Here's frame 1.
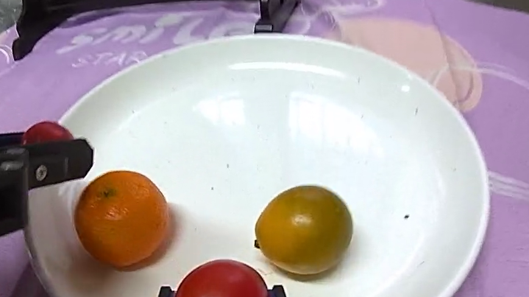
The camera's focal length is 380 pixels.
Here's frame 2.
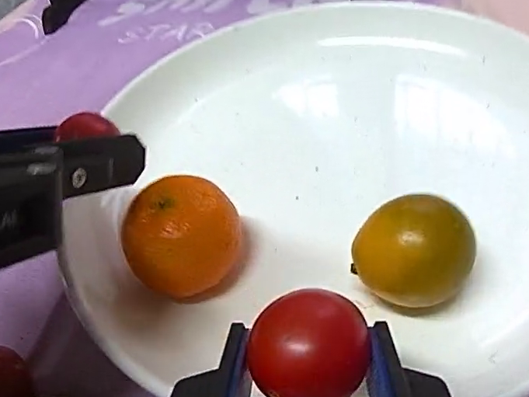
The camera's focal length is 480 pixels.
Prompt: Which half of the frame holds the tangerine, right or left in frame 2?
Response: Left.

